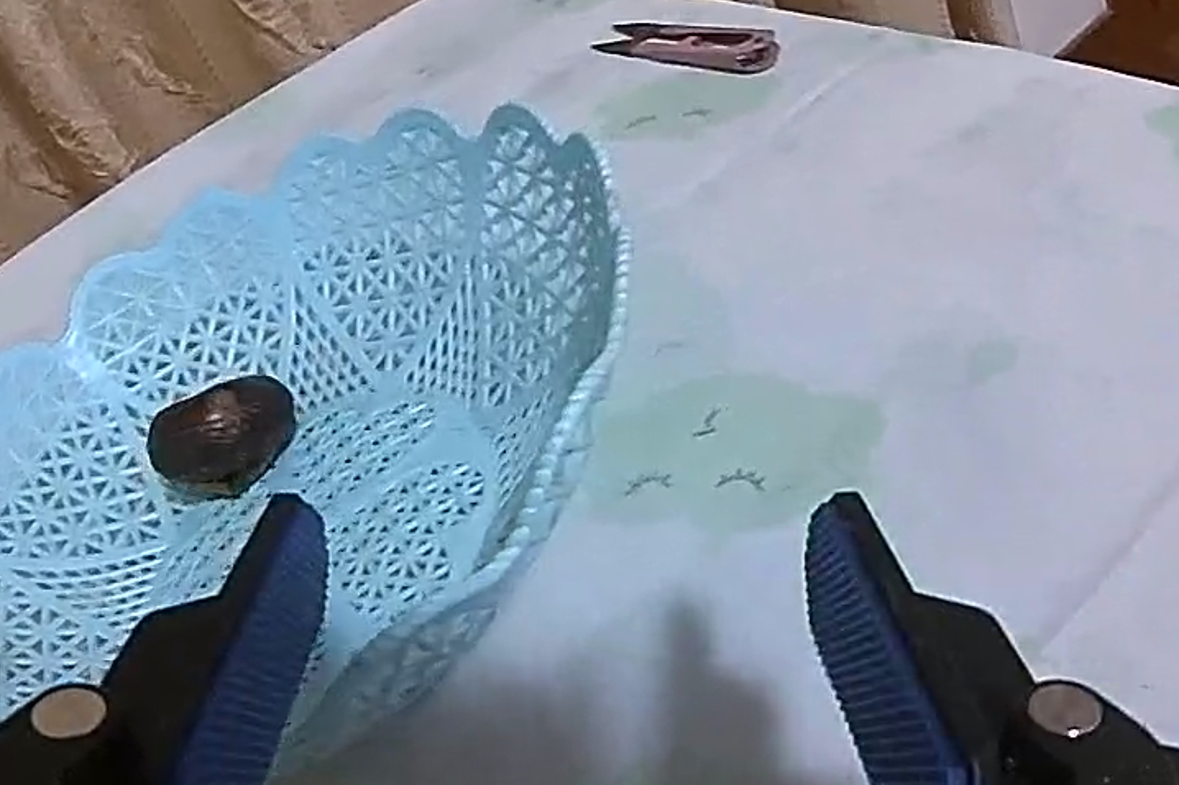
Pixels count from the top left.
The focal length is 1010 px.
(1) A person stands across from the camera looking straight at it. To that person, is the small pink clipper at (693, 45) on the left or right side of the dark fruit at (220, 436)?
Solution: Left.
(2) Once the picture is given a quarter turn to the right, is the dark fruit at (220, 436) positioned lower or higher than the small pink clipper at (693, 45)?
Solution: Higher.
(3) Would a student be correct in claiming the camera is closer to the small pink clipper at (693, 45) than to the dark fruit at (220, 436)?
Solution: No.
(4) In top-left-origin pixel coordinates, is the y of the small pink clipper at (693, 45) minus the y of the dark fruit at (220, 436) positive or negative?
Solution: Negative.
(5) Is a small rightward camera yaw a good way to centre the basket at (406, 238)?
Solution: No.
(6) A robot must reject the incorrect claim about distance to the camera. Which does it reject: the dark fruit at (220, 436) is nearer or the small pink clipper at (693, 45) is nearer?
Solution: The small pink clipper is nearer.
